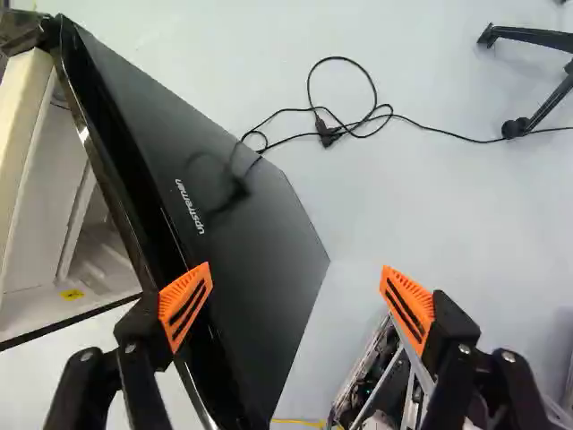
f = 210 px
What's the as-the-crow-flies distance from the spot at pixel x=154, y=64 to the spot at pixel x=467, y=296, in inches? 74.0
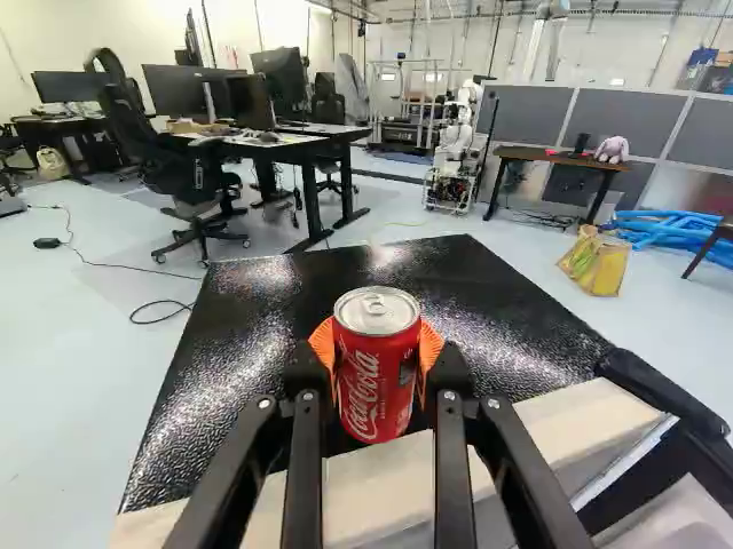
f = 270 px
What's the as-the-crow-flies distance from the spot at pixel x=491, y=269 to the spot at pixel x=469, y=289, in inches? 3.1
